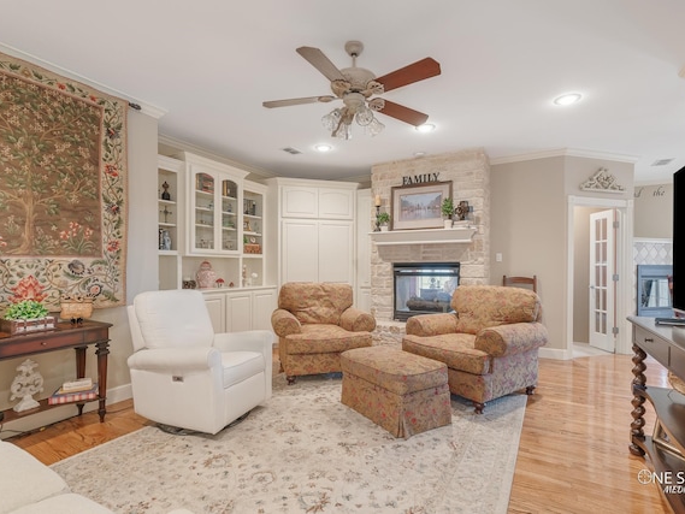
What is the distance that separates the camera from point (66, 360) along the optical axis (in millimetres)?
2767

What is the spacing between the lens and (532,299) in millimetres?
3167

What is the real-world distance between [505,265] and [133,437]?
4.36 m

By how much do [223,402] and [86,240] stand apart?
1.67 m

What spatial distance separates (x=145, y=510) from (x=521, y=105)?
3.83m

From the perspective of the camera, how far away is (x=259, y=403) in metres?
2.83

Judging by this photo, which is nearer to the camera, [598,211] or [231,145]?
[231,145]

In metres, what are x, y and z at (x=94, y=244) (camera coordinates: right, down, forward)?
(-1.95, -0.10, 2.87)

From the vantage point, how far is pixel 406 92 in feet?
9.59

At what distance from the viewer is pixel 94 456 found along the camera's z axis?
2185 mm

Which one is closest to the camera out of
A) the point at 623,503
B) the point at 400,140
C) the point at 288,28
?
the point at 623,503

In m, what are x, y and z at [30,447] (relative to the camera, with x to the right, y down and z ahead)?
(-1.97, 1.20, 2.32)

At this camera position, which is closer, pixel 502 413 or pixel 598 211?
pixel 502 413

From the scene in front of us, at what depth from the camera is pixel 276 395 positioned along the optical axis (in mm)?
3176

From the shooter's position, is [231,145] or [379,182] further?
[379,182]

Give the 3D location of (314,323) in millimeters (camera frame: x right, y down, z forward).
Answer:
(-305, 738, 4026)

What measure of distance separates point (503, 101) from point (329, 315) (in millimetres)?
2702

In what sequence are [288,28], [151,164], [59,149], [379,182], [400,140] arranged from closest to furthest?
[288,28], [59,149], [151,164], [400,140], [379,182]

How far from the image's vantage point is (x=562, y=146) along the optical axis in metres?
4.22

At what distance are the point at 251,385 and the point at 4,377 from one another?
5.22 feet

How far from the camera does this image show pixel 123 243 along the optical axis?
10.1 feet

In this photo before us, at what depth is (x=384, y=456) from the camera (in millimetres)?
2152

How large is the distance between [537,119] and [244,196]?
3676 mm
